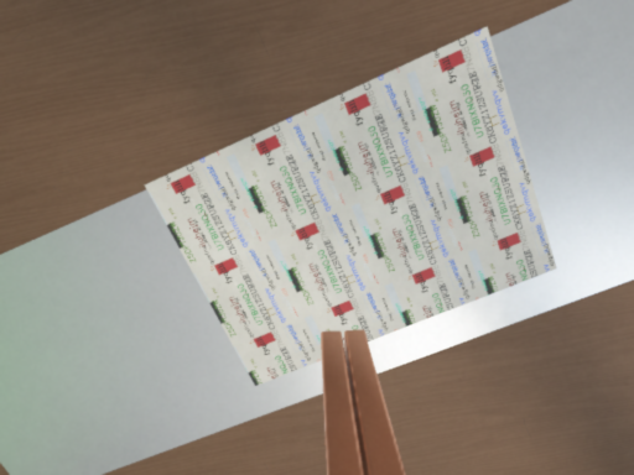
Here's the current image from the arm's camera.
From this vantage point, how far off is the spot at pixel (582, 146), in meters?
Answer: Roughly 0.282 meters.
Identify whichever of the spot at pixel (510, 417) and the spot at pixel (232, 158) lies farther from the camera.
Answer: The spot at pixel (510, 417) is farther.
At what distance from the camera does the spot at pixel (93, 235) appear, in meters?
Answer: Estimated at 0.298 meters.
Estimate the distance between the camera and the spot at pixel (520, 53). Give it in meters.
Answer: About 0.266 meters from the camera.
